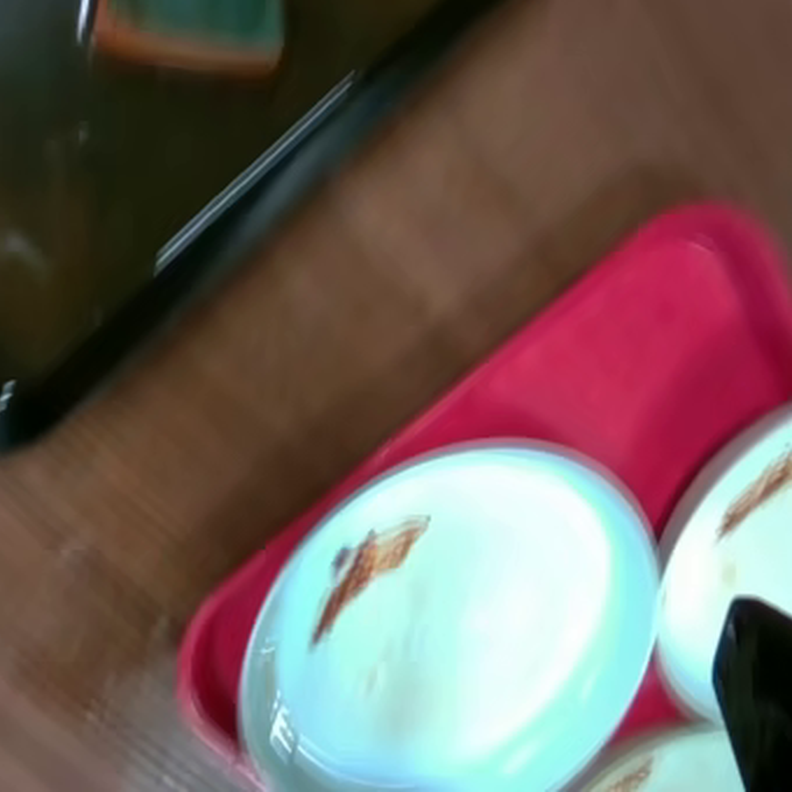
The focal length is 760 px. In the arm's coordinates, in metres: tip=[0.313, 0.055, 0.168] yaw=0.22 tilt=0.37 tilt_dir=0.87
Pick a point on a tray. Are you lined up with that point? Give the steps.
Tray: pixel (669, 350)
Where the gripper would land: (186, 354)
Offset right in the picture ≈ 0.202 m
Offset up in the picture ≈ -0.008 m
Picture right, in the arm's axes = (cos(yaw), sin(yaw)) = (cos(0.22), sin(0.22)) = (0.976, 0.218)
Picture up, in the arm's axes = (-sin(yaw), cos(yaw)) = (-0.218, 0.976)
Move = offset right × picture right + offset up × picture up = 0.202 × (0.976, 0.218) + (-0.008) × (-0.218, 0.976) = (0.199, 0.036) m
Goal = tip + move = (0.313, 0.055) + (0.199, 0.036) = (0.512, 0.091) m
Length of the move = √(0.199² + 0.036²) = 0.202 m
Lined up (within 0.02 m)? 0.202 ≥ 0.02, so no
